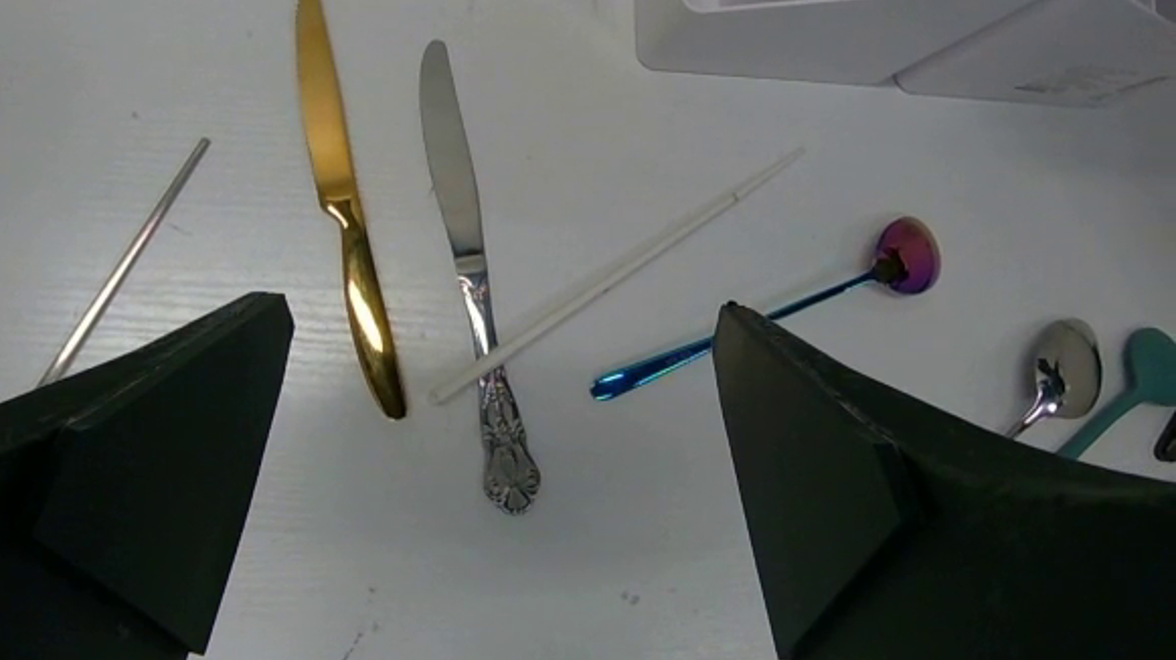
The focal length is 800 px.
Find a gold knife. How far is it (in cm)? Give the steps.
Pixel: (318, 86)
Opposite edges: (299, 3), (386, 413)
Size in the image = √((386 - 299)² + (413 - 3)²) = 419 px
True size ≈ 20.0 cm
Depth = focal length × true size / size in the image = 800 × 20.0 / 419 = 38.2 cm
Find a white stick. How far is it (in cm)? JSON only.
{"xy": [711, 211], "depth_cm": 40.6}
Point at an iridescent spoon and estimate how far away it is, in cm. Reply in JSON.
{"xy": [907, 262], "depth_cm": 41.0}
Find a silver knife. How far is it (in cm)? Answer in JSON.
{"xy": [513, 480], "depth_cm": 36.4}
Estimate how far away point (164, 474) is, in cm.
10.2
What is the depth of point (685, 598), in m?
0.372
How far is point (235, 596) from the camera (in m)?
0.339
